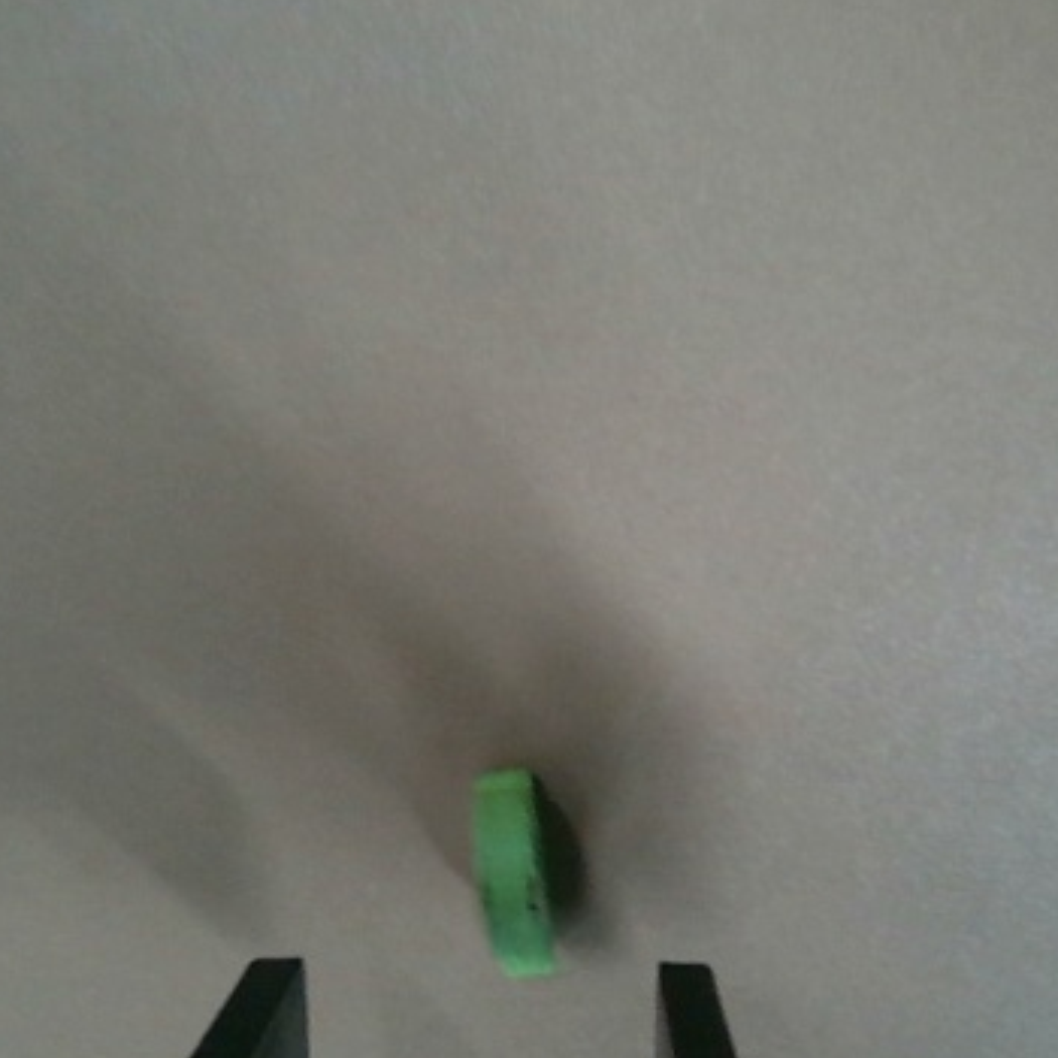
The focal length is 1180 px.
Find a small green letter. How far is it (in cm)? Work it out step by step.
Location: (518, 872)
Endpoints: (501, 769), (521, 976)
Size in pixels = sqrt((521 - 501)^2 + (976 - 769)^2) = 208 px
Physical size: about 3.0 cm
Distance from the camera = focal length * physical size / size in pixels = 1180 * 3.0 / 208 = 17.0 cm
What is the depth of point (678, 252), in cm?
15.6
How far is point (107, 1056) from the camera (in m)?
0.19
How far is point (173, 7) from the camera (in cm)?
15.2
